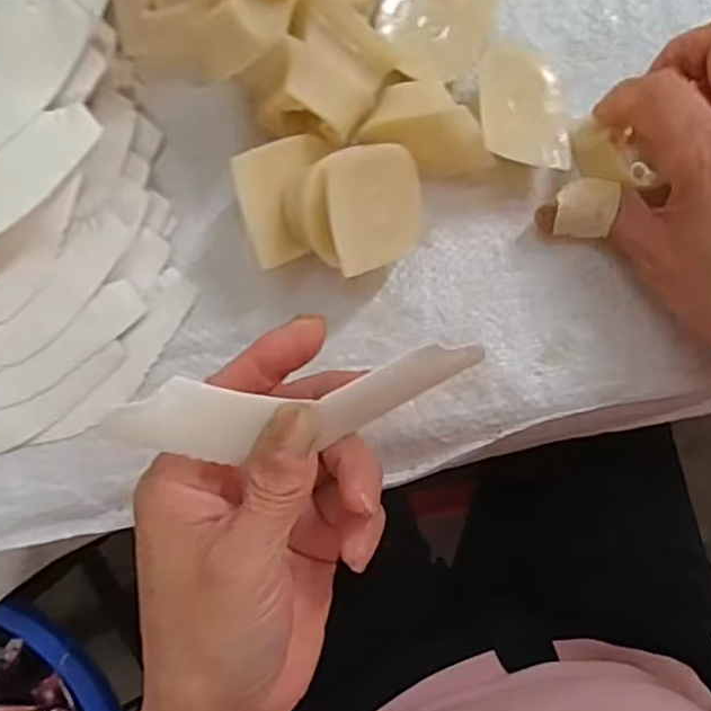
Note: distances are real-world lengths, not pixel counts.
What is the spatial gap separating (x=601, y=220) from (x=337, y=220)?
0.347 ft

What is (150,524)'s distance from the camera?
0.225 m

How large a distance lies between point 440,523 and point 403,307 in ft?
0.843

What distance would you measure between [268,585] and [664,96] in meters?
0.210

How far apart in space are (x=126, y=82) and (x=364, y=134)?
0.092 metres

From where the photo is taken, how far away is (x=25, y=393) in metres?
0.285

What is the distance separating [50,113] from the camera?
0.273m

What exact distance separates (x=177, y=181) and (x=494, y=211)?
0.125m

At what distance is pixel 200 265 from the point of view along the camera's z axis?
295mm

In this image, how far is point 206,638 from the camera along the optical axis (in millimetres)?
205

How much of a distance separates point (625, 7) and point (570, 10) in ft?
0.077

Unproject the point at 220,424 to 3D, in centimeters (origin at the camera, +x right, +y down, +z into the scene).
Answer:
(-3.8, 2.2, 21.5)

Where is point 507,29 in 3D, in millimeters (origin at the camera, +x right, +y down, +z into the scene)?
(64, -128, 302)

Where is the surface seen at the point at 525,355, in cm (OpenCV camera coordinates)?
(7.3, 0.2, 29.2)

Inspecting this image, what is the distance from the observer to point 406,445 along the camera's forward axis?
0.295 meters

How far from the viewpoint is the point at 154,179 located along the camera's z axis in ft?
0.971

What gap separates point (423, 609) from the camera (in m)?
0.414

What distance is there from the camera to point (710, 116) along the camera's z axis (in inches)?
9.45
